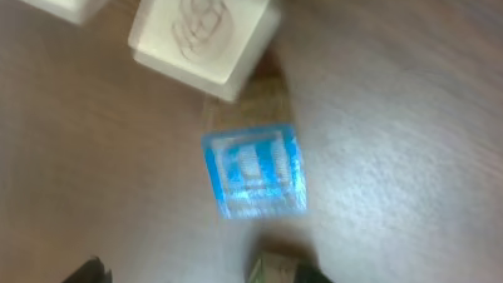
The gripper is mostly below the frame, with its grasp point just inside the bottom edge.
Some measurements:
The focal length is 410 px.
Lining up with the blue-topped block at (x=255, y=164) — what's the left/right and up/down move for the gripper? Tell me briefly. Shift it 18 millimetres to the right and 10 millimetres up.
After going 90 millimetres forward, am I still short of the blue-topped block at (x=255, y=164)? Reply YES or NO. NO
